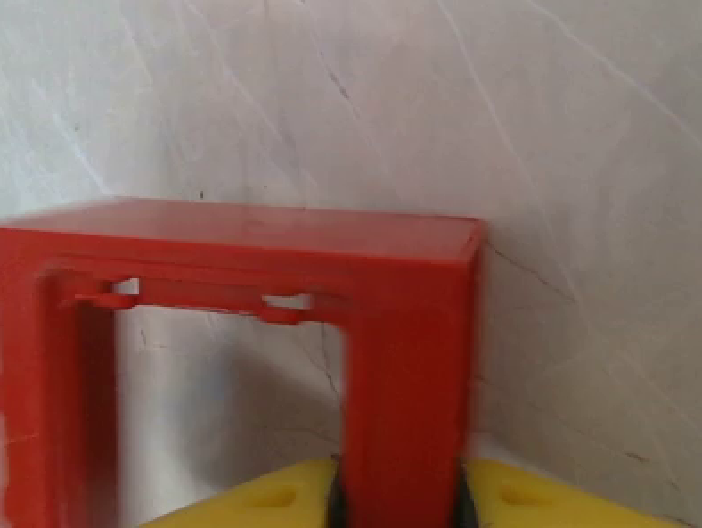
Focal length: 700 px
How far apart, point to point, are the surface at (13, 357) and the surface at (480, 129)? Round it.
=> roughly 7 cm
How far apart, point to point, are the surface at (89, 298) and the surface at (325, 213)? Round it.
=> roughly 4 cm
How far apart, point to point, are the surface at (280, 355) and the surface at (22, 81)? Round it.
=> roughly 8 cm
Is the camera closer to the surface at (13, 357) than to the surface at (280, 355)? Return a boolean.
=> true
